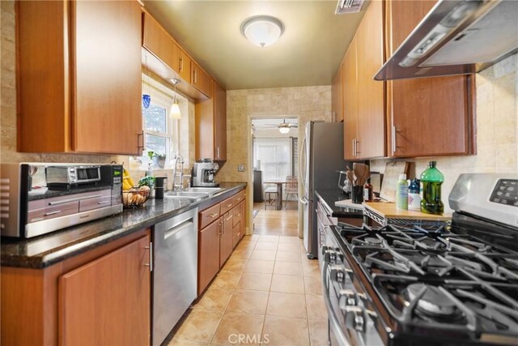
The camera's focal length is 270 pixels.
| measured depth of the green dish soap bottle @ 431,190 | 140cm |
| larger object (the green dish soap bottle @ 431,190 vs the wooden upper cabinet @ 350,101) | the wooden upper cabinet |
